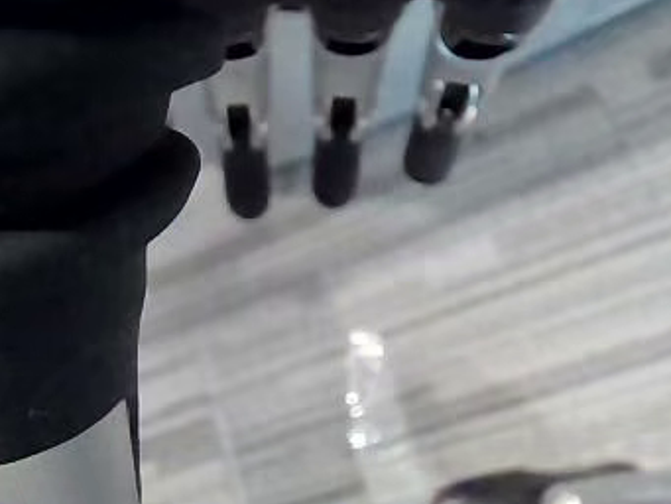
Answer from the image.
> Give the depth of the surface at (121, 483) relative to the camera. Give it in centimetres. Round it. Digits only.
7
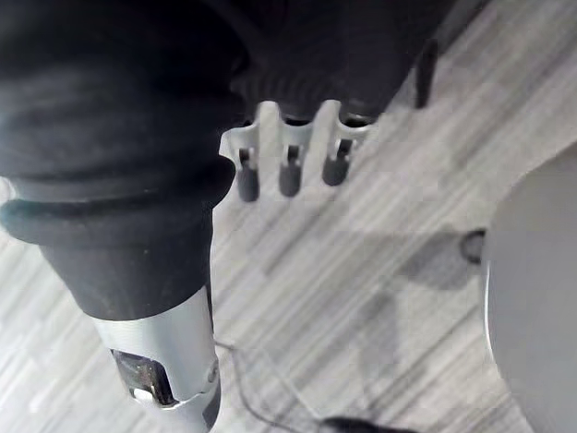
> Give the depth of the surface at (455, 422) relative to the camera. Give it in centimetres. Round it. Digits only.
50
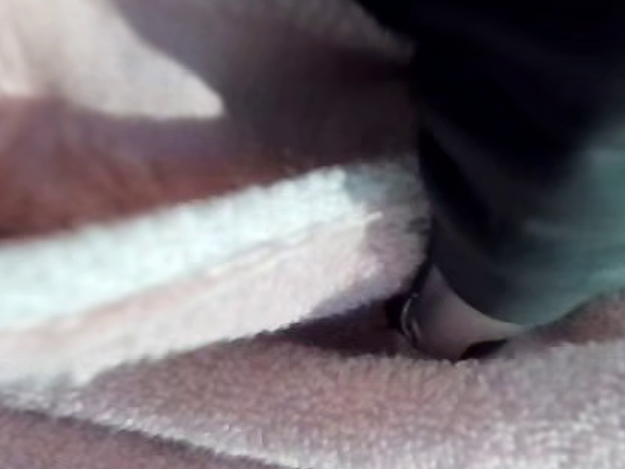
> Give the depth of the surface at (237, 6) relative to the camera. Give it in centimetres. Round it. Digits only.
9
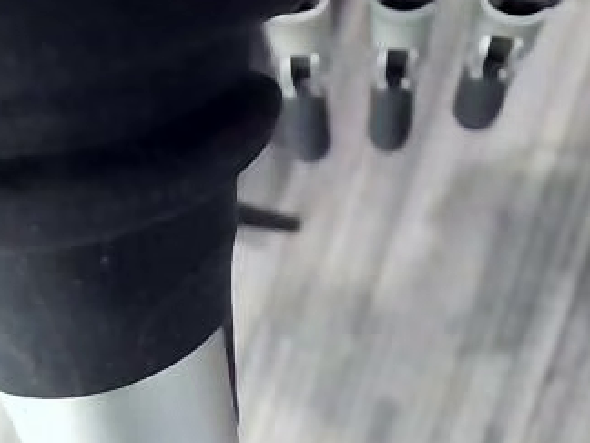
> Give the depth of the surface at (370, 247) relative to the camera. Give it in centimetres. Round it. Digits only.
69
